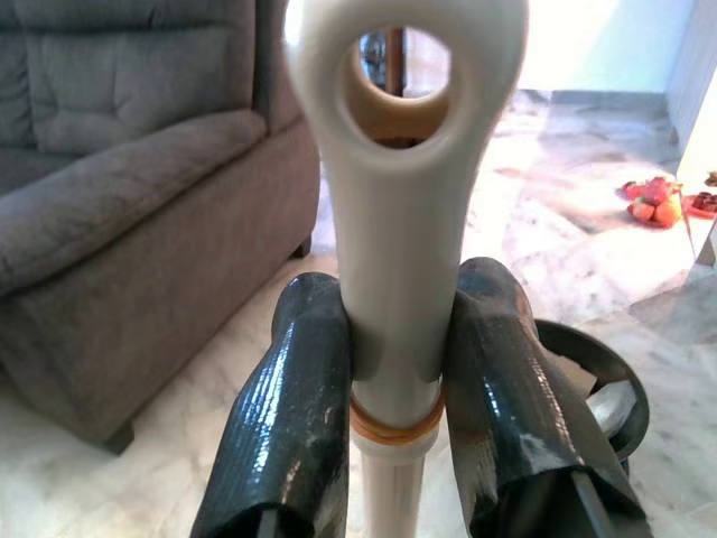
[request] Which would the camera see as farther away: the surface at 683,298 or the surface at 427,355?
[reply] the surface at 683,298
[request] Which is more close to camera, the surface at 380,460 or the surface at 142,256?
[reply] the surface at 380,460
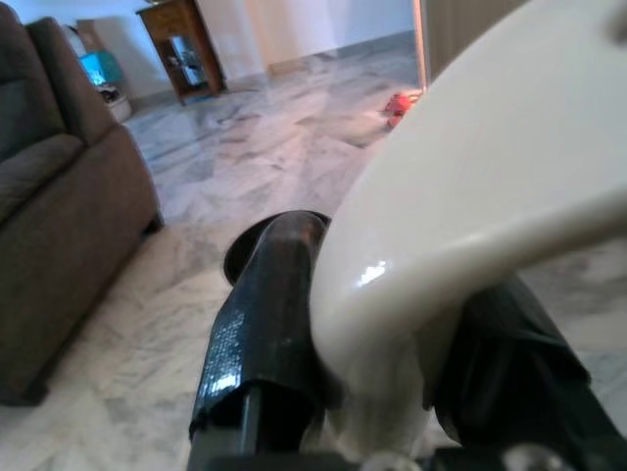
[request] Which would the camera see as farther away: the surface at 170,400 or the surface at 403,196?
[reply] the surface at 170,400
